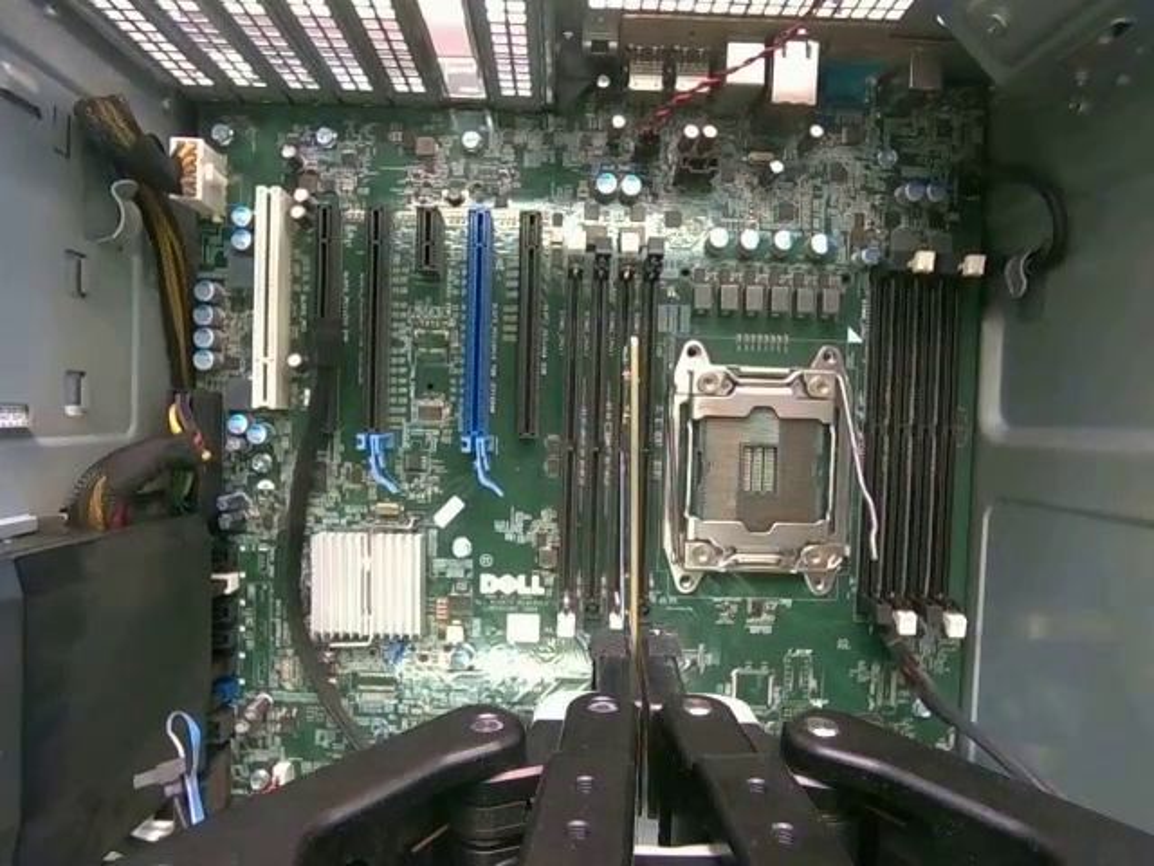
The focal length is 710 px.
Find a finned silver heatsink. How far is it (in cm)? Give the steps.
Pixel: (366, 594)
Edges: (311, 585), (424, 585)
Size in pixels = 424 - 311 = 113 px
True size: about 4.5 cm
Distance from the camera = focal length * true size / size in pixels = 710 * 4.5 / 113 = 28.3 cm
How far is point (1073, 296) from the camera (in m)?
0.245
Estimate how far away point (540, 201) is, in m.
0.288
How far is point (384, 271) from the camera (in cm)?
28.4
